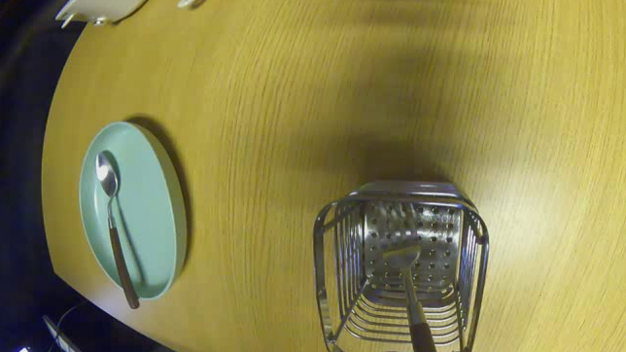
- Need the camera-distance difference: the pale green plate at x=159, y=211 minus the round wooden table at x=597, y=162.
(A) 6.9 cm
(B) 14.5 cm
- (B) 14.5 cm
- Say which is nearer to the lens: the fork at x=422, y=337 or the spot at x=614, y=182.
(A) the fork at x=422, y=337
(B) the spot at x=614, y=182
- (A) the fork at x=422, y=337
- Which is the more faraway one, the spot at x=335, y=290 or the spot at x=447, y=105?
(A) the spot at x=335, y=290
(B) the spot at x=447, y=105
- (A) the spot at x=335, y=290
- i need the depth for the spot at x=597, y=207
(A) 9.3 cm
(B) 16.0 cm
- (B) 16.0 cm
- So how far away from us is the spot at x=226, y=308 in this picture?
(A) 16.9 cm
(B) 9.6 cm
(C) 29.7 cm
(D) 5.4 cm
- (C) 29.7 cm
- What's the distance between the fork at x=422, y=337 and the pale green plate at x=159, y=211?
(A) 28.6 cm
(B) 45.0 cm
(C) 70.9 cm
(D) 18.1 cm
- (A) 28.6 cm
- What's the straight distance from the round wooden table at x=597, y=162 over to the spot at x=597, y=207?
(A) 2.3 cm
(B) 0.8 cm
(C) 3.9 cm
(D) 1.3 cm
- (C) 3.9 cm
- How far off is the spot at x=416, y=37 from whoever took this picture?
(A) 9.7 cm
(B) 20.9 cm
- (B) 20.9 cm
